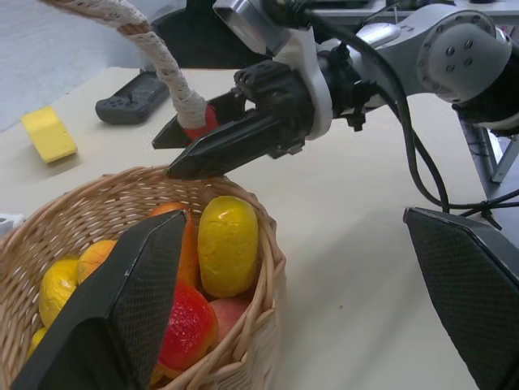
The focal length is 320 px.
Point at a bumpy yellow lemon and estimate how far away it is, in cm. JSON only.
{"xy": [228, 231], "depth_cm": 21.2}
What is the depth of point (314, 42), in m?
0.195
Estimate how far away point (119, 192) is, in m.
0.276
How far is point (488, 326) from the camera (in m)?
0.066
